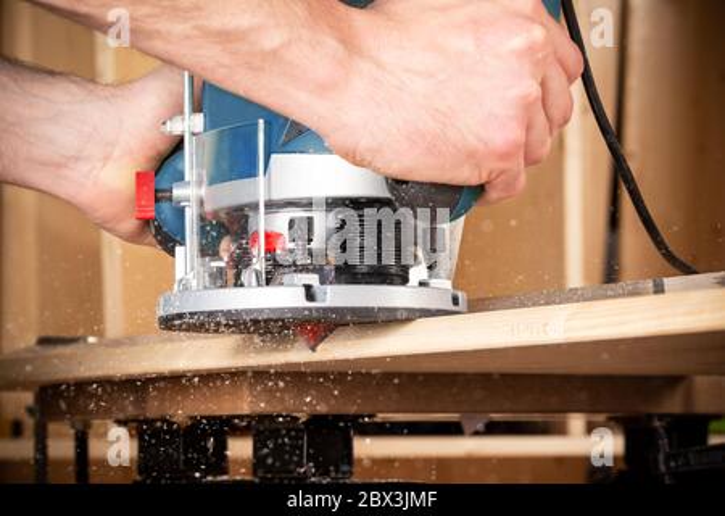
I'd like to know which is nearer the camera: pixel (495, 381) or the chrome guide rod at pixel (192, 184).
The chrome guide rod at pixel (192, 184) is the nearer one.
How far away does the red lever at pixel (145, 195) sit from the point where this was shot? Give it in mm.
It's roughly 1186 mm from the lens.
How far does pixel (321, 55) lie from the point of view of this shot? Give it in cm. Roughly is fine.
About 109 cm from the camera.
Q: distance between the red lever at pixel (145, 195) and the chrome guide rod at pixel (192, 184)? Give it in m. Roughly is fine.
Best guess: 0.05 m.
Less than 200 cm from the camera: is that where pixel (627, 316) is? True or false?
true
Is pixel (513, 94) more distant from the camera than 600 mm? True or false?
true
